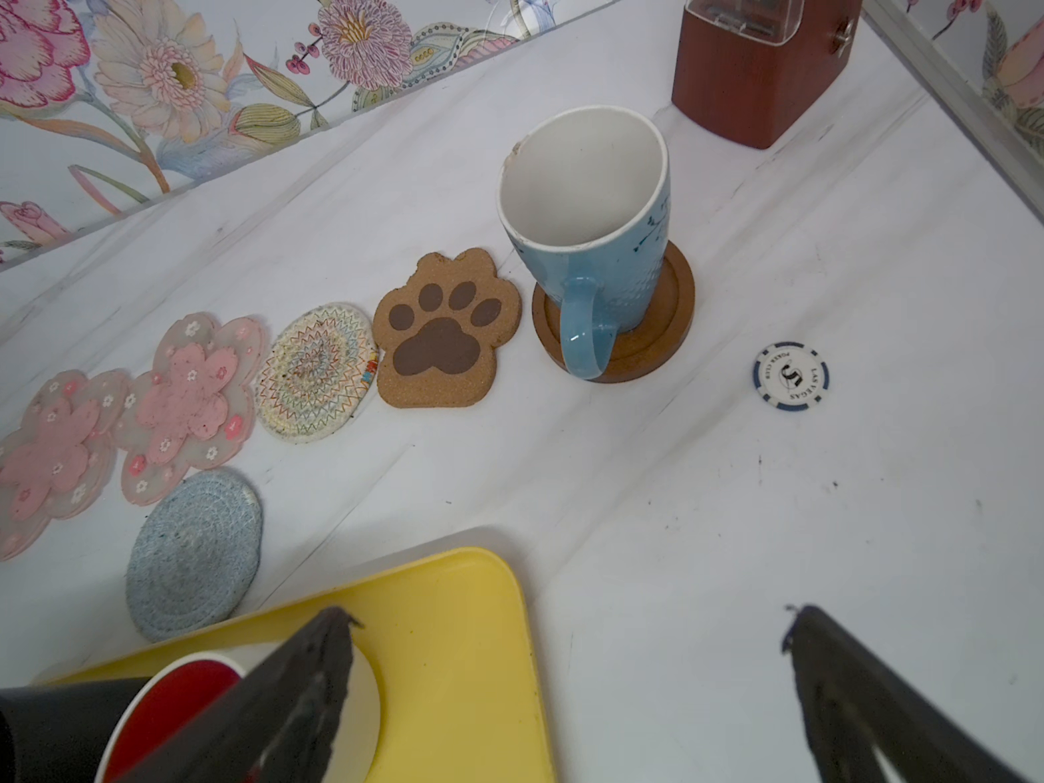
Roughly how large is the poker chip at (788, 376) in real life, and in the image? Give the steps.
True span ~ 4.1 cm
Opposite edges: (753, 376), (828, 376)
Apparent span = 828 - 753 = 75 px
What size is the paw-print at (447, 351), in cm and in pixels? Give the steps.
True span ~ 11.4 cm
Opposite edges: (446, 258), (448, 406)
Apparent span = sqrt((448 - 446)**2 + (406 - 258)**2) = 148 px
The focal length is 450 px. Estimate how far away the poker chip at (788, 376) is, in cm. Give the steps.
Distance = focal length * true span / apparent span = 450 * 4.1 / 75 = 24.6 cm
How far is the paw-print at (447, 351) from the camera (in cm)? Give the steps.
Distance = focal length * true span / apparent span = 450 * 11.4 / 148 = 34.7 cm
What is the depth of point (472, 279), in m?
0.34
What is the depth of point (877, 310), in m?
0.26
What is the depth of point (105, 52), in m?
0.42
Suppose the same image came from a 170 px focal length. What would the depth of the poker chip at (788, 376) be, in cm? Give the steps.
Distance = focal length * true span / apparent span = 170 * 4.1 / 75 = 9.3 cm
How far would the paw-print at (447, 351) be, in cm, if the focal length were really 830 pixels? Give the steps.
Distance = focal length * true span / apparent span = 830 * 11.4 / 148 = 63.9 cm
